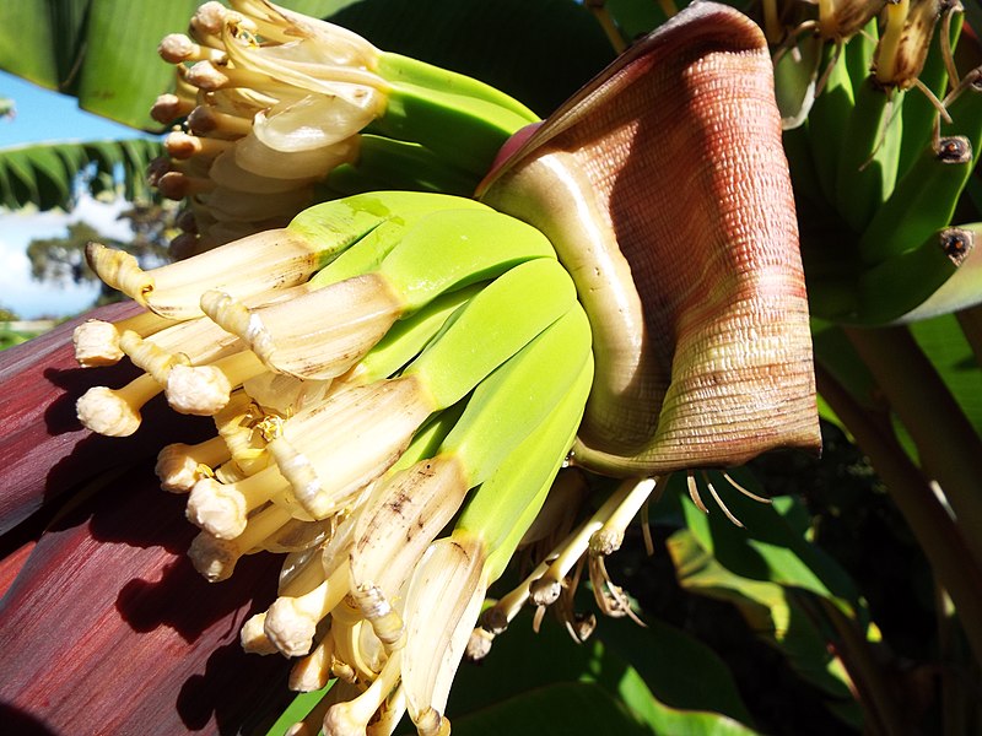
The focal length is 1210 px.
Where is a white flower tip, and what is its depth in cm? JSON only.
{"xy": [198, 390], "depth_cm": 31.9}
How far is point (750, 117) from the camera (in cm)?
37.2
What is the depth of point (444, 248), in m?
0.37
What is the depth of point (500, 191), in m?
0.41
